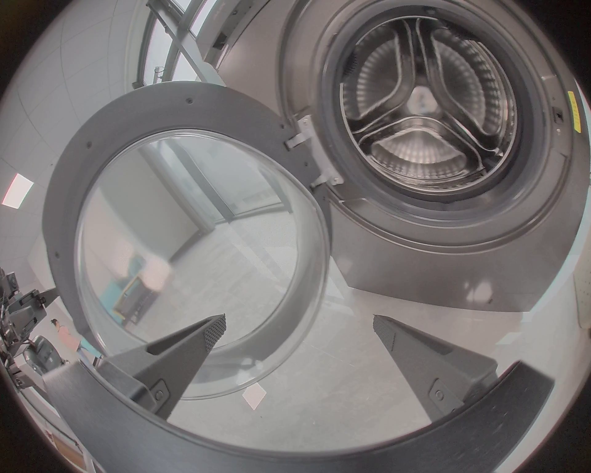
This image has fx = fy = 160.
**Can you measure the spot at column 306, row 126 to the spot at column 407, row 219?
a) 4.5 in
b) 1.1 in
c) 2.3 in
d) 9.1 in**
d

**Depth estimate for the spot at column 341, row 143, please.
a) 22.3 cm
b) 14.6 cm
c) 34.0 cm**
a

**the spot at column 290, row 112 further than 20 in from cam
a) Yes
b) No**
b

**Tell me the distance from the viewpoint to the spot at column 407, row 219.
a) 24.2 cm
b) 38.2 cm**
a

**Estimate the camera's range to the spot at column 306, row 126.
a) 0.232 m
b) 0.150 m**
a

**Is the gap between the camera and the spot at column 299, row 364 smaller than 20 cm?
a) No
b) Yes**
a

